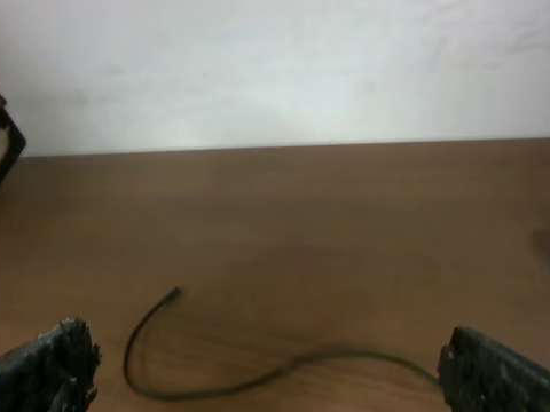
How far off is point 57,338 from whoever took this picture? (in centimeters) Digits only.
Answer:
8.0
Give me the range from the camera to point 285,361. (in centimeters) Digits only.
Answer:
34.3
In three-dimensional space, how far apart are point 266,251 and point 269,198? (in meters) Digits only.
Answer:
0.111
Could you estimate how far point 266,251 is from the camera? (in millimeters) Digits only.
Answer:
467
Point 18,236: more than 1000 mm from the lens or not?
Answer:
no
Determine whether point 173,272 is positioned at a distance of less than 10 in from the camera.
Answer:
no
